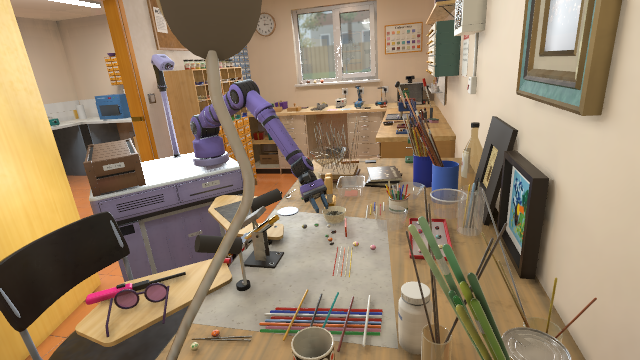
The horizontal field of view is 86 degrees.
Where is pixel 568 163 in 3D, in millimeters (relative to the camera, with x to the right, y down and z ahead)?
(547, -36, 756)

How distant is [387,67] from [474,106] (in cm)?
295.4

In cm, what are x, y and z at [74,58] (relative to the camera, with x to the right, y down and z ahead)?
(-402.7, -199.3, 564.0)

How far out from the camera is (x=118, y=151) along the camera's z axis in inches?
64.06

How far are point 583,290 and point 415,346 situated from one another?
0.354 metres

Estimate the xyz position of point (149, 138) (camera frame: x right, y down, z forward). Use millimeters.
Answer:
(-1532, -373, 3090)

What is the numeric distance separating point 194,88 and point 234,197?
75.33 inches

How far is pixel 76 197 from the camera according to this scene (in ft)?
14.917

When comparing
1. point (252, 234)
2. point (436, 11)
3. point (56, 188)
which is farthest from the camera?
point (436, 11)

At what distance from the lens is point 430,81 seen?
4493mm

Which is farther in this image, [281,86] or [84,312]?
[281,86]

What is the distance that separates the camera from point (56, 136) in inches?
215.19

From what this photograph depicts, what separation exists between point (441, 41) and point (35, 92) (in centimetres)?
258.1

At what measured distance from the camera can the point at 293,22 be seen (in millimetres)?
4731

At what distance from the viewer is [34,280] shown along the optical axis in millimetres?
1077

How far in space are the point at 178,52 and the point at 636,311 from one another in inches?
150.26

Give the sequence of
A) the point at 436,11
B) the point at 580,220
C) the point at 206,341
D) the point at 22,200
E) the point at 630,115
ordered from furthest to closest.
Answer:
1. the point at 436,11
2. the point at 22,200
3. the point at 206,341
4. the point at 580,220
5. the point at 630,115

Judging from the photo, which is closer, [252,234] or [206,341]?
[206,341]

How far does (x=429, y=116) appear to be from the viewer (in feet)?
11.067

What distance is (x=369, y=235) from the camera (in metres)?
1.217

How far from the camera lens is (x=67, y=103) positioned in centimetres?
568.7

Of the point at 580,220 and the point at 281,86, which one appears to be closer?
the point at 580,220

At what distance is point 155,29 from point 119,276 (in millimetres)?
2162
